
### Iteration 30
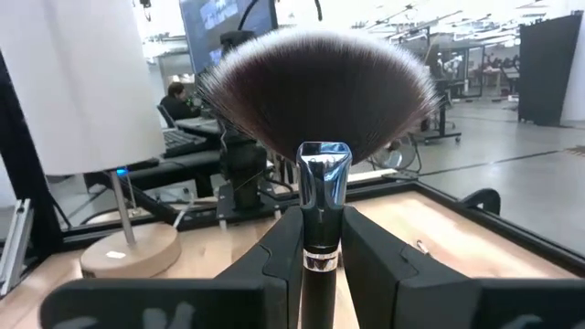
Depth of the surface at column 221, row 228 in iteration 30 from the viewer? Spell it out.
fifty-six centimetres
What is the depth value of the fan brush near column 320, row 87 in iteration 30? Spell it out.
ten centimetres

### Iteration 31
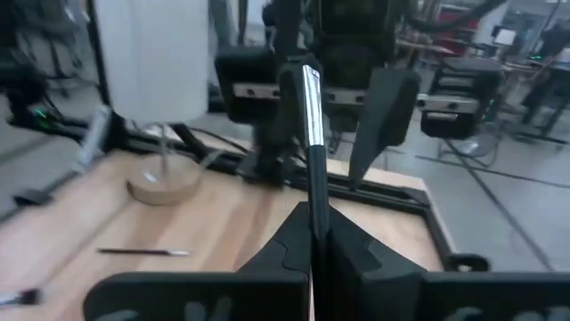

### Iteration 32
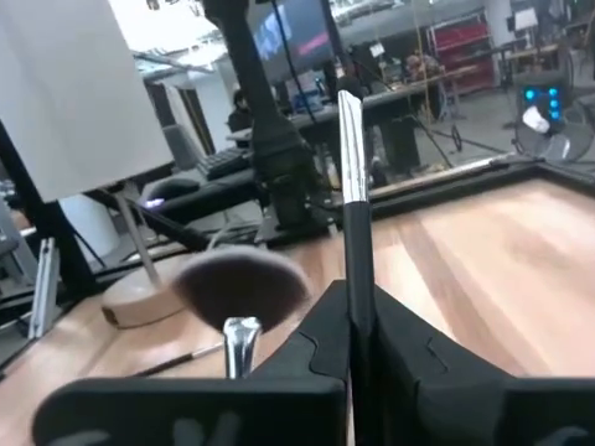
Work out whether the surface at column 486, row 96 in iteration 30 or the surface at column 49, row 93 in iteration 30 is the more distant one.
the surface at column 486, row 96 in iteration 30
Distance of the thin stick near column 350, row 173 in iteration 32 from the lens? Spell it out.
ten centimetres
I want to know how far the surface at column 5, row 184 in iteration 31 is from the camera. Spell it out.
fifty-three centimetres
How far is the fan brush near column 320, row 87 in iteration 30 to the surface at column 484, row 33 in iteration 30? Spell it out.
five hundred seventy-four centimetres
